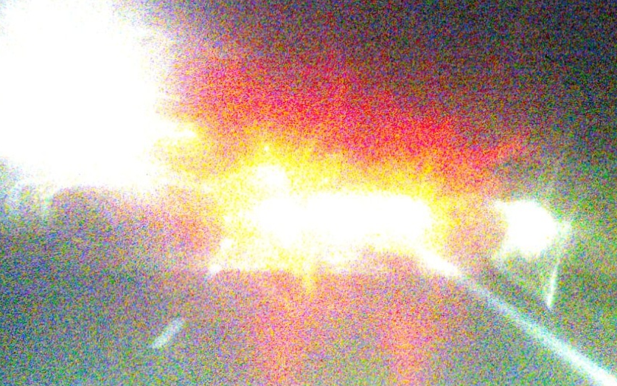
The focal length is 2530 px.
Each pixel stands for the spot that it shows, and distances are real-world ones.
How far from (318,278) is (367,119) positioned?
6.33 ft

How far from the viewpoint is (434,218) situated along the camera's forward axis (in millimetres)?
29379

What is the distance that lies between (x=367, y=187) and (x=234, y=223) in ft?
5.25

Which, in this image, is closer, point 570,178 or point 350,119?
point 350,119

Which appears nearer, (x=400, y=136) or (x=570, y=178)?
(x=400, y=136)

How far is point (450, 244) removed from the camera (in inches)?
1160

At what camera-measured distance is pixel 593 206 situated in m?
36.1

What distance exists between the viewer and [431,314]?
29.3 metres

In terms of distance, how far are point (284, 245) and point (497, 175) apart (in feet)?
8.57

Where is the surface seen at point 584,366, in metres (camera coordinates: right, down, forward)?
(2.01, 1.26, 18.38)

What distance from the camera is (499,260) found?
29367 mm

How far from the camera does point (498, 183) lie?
29.4m

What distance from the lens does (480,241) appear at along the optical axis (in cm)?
2945

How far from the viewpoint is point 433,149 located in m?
29.4

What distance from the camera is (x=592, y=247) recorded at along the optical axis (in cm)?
3802

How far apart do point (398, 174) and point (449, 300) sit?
1.58m

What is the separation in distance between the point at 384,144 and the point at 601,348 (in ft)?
29.4

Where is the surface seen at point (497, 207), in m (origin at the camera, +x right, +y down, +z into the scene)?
(2.21, 0.17, 29.45)

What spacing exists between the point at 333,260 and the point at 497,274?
6.26 feet

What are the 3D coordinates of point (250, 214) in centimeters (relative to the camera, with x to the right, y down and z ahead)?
(-68, 25, 2943)
